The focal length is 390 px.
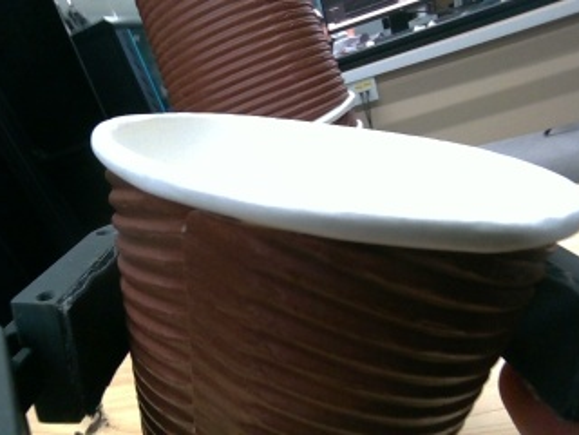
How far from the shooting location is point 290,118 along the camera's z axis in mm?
163

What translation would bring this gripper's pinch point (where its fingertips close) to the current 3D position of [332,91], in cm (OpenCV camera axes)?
(1.4, -6.2, 6.1)

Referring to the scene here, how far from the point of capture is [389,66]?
53.67 inches

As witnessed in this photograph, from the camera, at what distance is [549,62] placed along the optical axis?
1.304 metres

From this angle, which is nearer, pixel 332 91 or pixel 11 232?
pixel 332 91

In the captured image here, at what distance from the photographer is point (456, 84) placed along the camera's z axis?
4.504 feet

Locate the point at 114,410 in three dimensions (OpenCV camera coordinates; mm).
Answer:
(-158, 175, 348)

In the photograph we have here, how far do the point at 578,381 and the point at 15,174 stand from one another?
1577mm

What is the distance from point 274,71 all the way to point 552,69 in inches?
59.14

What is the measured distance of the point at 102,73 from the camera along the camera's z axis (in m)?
1.327

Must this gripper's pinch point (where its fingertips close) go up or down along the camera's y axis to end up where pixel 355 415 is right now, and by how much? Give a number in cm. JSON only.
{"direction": "down", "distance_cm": 2.0}

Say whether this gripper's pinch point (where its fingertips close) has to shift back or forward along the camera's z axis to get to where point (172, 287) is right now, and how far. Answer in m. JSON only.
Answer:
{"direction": "back", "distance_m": 0.057}

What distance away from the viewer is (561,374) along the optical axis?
0.227ft

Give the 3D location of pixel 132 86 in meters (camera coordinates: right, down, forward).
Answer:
(-0.543, -0.455, 1.339)

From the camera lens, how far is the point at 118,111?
136.8 cm

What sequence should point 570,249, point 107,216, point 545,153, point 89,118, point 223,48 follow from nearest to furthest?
point 223,48 < point 570,249 < point 89,118 < point 107,216 < point 545,153

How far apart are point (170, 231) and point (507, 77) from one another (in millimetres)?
1562

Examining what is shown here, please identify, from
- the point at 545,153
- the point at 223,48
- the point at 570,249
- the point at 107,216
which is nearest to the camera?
the point at 223,48

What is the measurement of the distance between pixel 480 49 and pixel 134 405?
1.431 m

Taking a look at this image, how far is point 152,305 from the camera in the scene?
2.32 inches

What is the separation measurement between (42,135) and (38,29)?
336mm

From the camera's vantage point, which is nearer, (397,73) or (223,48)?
(223,48)

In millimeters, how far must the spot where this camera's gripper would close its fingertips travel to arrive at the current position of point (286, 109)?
72

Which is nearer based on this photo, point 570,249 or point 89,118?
point 570,249

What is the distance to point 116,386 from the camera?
1.233 feet

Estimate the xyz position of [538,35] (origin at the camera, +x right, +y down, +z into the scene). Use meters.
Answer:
(0.791, -0.580, 1.275)

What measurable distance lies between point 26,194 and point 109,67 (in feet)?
1.721
